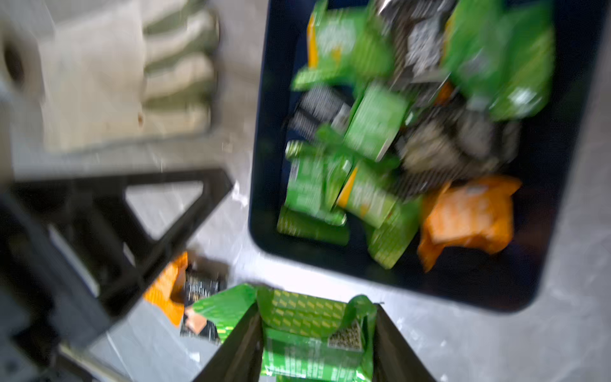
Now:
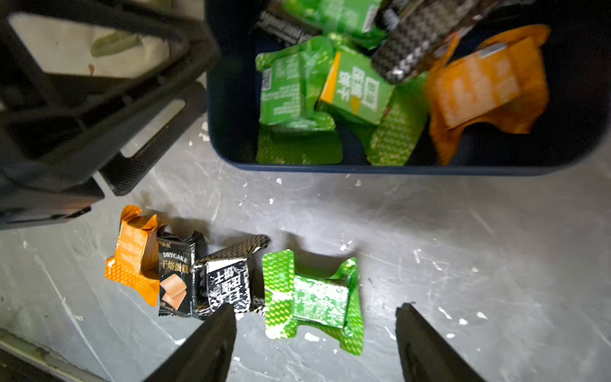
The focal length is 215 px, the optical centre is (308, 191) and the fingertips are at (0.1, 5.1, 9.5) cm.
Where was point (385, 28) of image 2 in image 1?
[396, 152]
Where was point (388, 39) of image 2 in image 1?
[396, 169]
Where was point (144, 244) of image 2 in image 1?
[175, 276]
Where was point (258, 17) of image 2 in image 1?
[292, 121]
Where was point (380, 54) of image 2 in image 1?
[388, 179]
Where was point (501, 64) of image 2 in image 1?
[481, 202]
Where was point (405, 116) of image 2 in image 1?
[401, 224]
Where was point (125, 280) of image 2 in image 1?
[154, 300]
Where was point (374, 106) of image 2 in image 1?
[377, 215]
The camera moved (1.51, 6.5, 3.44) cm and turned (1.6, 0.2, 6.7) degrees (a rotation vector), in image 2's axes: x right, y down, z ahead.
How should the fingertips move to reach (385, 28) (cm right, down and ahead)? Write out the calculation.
Match in image 1: (396, 152)
Lens distortion: small
Corrected for the turn = (396, 152) rotated by (-1.6, -0.2, -6.7) degrees = (390, 148)
Shift in y = 148 - 28 = 120 px
Pixels from centre = 148 - 191 = -43 px
Depth = (focal length · move down - pixels from centre · move ahead) / shift = (215 · 6.5 - (-43) · 3.44) / 120 = (1397.5 - (-147.92)) / 120 = 1545.42 / 120 = 12.9 cm
Right of the camera ≈ 4.6 cm
Down from the camera ≈ -9.2 cm
Offset = (right, down, depth) - fingertips = (4.6, -9.2, 12.9) - (0.1, 5.1, 9.5) = (4.5, -14.3, 3.4) cm
Would closing now pinch that exact spot? no
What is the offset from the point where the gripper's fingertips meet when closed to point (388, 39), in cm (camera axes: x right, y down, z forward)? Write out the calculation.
Match in image 1: (396, 169)
Lens distortion: small
Corrected for the turn = (396, 169) rotated by (-1.6, -0.2, -6.7) degrees = (392, 165)
Shift in y = 165 - 39 = 126 px
Pixels from centre = 165 - 191 = -26 px
Depth = (focal length · move down - pixels from centre · move ahead) / shift = (215 · 6.5 - (-26) · 3.44) / 126 = (1397.5 - (-89.44)) / 126 = 1486.94 / 126 = 11.8 cm
Right of the camera ≈ 4.4 cm
Down from the camera ≈ -7.8 cm
Offset = (right, down, depth) - fingertips = (4.4, -7.8, 11.8) - (0.1, 5.1, 9.5) = (4.3, -12.9, 2.3) cm
Would closing now pinch that exact spot? no
